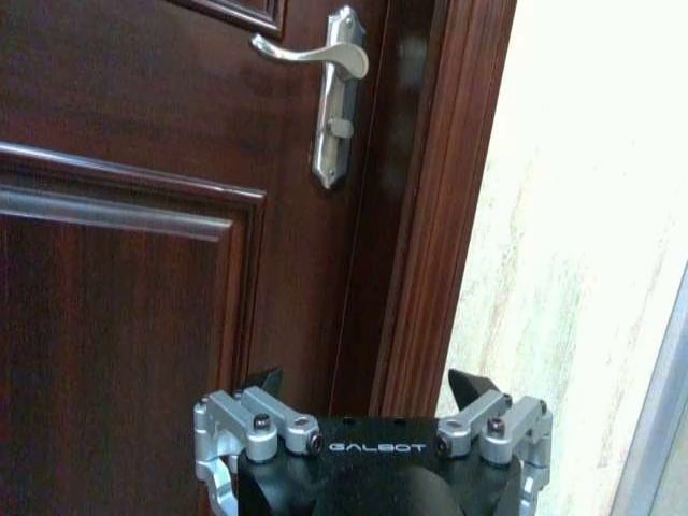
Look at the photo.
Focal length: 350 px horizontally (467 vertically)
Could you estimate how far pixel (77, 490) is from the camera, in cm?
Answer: approx. 39.2 cm
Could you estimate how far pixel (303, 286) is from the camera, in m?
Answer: approx. 0.438 m
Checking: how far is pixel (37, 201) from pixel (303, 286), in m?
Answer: approx. 0.269 m
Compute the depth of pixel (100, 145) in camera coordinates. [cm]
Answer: approx. 33.1 cm
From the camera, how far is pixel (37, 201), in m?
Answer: approx. 0.323 m
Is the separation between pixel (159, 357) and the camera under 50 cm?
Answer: yep
